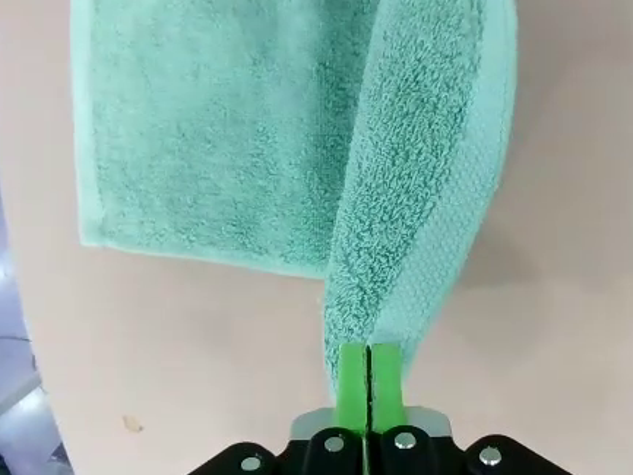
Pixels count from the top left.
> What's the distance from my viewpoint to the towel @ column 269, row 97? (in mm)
256 mm
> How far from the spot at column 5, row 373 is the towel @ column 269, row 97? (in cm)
233.5 cm
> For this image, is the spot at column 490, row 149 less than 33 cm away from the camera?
Yes
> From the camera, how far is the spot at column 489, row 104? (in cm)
14.5 cm
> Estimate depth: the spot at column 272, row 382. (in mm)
314 mm
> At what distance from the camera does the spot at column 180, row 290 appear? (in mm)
316 mm
